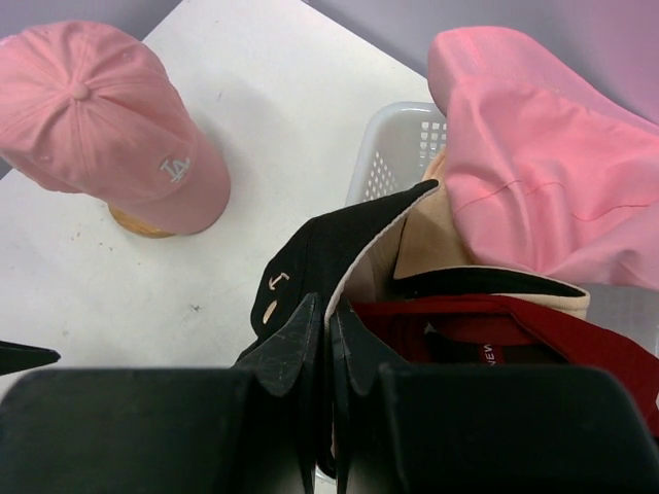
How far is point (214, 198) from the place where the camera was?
0.508 metres

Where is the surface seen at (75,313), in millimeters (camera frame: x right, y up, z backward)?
(-333, -90, -531)

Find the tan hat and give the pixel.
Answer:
(453, 242)

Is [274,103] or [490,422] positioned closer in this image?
[490,422]

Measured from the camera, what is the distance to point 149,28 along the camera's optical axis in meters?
0.658

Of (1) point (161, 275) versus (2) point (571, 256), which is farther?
(1) point (161, 275)

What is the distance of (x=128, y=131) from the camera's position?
1.195ft

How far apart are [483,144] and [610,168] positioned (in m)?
0.095

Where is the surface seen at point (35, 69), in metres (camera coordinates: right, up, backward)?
(-0.242, 0.146, -0.332)

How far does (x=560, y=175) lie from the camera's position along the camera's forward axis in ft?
0.939

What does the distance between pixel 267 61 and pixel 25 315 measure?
0.487 metres

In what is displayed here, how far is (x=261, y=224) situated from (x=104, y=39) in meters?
0.248

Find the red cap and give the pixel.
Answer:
[494, 333]

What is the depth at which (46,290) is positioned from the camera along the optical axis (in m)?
0.551

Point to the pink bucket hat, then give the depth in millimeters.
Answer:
(535, 166), 288 millimeters

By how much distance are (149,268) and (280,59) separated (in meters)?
0.341

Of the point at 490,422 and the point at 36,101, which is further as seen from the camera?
the point at 36,101

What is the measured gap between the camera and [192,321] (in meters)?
0.494

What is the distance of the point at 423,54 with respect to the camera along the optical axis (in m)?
0.489

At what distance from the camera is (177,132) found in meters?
0.416
